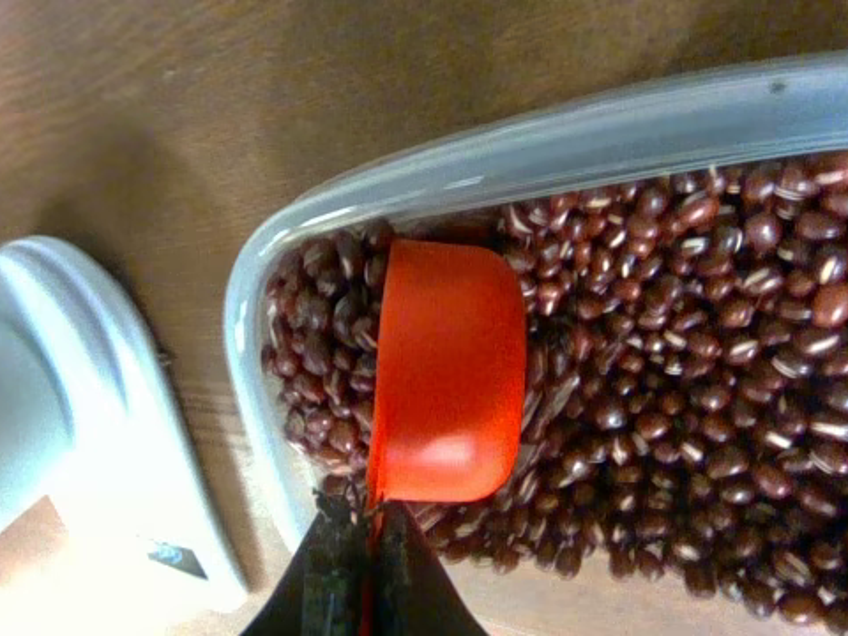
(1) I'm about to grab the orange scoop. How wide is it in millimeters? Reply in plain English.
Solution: roughly 28mm
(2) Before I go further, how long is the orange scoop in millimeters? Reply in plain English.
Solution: About 49mm, I think.
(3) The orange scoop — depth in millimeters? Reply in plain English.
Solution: Around 105mm.
